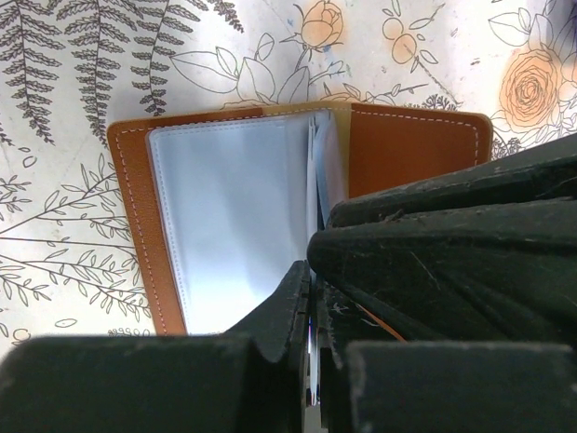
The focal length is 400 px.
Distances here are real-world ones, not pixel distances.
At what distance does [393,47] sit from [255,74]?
0.062m

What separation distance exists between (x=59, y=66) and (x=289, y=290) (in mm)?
112

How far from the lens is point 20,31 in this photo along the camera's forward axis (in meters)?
0.138

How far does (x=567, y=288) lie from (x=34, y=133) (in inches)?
6.52

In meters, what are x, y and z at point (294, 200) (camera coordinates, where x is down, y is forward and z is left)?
(-0.007, 0.167, -0.003)

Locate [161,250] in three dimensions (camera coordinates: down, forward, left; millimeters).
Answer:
(14, 166, 51)

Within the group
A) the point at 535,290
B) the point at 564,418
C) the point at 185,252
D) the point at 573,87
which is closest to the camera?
the point at 564,418

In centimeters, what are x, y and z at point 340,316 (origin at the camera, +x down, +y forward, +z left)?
(2.3, 9.2, -1.2)

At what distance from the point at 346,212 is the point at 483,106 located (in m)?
0.128

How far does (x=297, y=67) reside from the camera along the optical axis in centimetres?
16.4

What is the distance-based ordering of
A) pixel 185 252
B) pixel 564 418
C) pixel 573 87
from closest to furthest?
pixel 564 418
pixel 185 252
pixel 573 87

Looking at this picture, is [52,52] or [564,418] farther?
[52,52]

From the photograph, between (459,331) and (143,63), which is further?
(143,63)

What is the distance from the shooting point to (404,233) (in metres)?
0.083

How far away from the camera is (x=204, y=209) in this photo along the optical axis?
162 mm

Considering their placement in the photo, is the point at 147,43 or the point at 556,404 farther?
the point at 147,43

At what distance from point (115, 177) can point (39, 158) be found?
2.6cm

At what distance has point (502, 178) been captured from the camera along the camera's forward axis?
8.3 centimetres

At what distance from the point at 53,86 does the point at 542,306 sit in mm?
161

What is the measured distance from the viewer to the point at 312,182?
0.162 meters

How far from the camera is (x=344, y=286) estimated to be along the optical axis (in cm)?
9.8

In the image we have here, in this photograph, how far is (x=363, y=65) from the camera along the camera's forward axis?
0.559 feet

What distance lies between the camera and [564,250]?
5.7 cm
